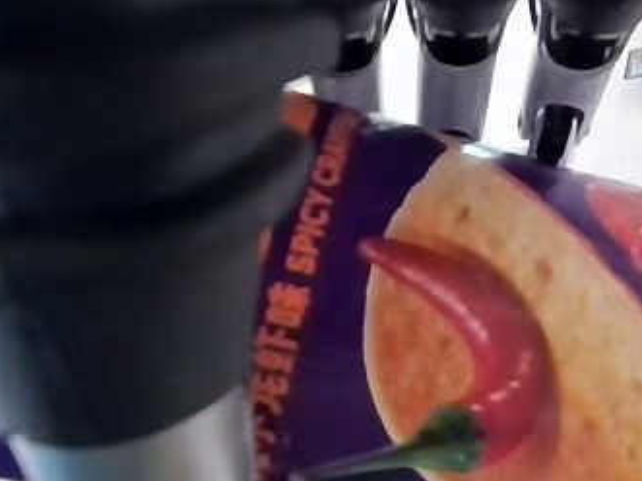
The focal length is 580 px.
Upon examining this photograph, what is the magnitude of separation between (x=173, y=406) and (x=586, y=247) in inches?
2.76

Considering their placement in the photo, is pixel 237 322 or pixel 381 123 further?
pixel 381 123

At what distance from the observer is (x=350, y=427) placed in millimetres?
87

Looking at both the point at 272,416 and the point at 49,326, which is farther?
the point at 272,416

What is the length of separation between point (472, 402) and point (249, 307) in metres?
0.042

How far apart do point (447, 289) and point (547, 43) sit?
0.180ft

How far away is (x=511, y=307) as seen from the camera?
0.091 metres

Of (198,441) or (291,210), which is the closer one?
(198,441)

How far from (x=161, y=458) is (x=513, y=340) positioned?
2.14 inches

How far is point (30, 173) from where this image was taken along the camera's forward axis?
0.049 meters

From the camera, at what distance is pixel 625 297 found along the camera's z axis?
3.63 inches

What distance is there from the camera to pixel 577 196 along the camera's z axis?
101mm

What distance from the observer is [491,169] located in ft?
0.330

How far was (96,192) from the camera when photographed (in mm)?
51

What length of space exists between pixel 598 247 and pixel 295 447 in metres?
0.059

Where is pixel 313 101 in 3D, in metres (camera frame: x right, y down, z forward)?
(-0.001, -0.024, 0.107)

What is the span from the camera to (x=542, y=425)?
87 millimetres

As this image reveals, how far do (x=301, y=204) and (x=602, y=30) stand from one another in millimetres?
57

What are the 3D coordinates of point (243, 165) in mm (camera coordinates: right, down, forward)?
(-7, -7, 56)

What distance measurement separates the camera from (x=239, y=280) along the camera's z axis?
0.061 m

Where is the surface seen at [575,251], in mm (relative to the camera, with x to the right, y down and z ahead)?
(42, 2, 95)
